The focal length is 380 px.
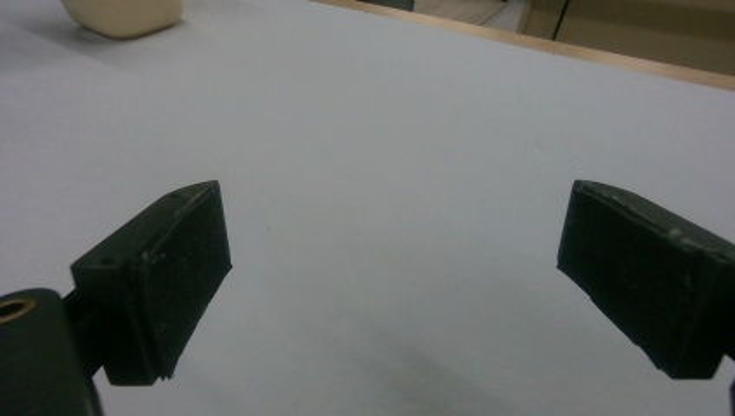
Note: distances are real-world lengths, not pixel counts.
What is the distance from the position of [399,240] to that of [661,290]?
11.4cm

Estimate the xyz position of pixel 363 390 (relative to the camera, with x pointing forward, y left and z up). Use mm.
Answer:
(126, 1, -61)

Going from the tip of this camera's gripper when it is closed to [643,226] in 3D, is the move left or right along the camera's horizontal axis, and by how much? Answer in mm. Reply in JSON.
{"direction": "right", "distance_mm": 44}

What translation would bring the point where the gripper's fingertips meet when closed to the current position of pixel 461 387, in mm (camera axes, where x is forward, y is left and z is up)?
(15, -24, -52)

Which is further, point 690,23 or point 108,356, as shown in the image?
point 690,23

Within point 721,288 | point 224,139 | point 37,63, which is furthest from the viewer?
point 37,63

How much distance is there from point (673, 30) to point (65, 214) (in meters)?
1.60

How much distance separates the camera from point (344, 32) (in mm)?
372

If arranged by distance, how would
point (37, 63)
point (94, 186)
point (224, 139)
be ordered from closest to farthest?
point (94, 186) < point (224, 139) < point (37, 63)

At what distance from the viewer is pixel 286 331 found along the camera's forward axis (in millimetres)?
141

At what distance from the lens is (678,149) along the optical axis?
0.23m

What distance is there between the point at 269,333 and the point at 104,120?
0.657 ft

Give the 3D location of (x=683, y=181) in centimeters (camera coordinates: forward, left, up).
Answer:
(21.0, -17.9, 1.6)

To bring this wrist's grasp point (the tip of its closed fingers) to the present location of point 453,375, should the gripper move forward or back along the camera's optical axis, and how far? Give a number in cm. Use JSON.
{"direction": "forward", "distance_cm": 1.8}

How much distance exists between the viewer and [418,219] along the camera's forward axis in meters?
0.19

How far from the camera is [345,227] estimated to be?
18.0 centimetres

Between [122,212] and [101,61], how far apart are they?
0.20 meters

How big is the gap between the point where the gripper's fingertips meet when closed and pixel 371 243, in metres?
0.06

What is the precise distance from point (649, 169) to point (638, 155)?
0.047ft

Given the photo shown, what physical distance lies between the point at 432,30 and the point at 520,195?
10.00 inches

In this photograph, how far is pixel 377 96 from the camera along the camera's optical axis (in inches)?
10.89

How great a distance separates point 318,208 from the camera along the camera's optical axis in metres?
0.19

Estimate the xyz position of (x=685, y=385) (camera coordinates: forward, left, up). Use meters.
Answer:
(0.129, -0.111, -0.061)

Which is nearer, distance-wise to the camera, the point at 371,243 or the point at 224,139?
the point at 371,243

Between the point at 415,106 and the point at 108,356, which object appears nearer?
the point at 108,356

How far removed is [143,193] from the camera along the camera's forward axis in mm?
195

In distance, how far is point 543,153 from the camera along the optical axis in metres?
0.23
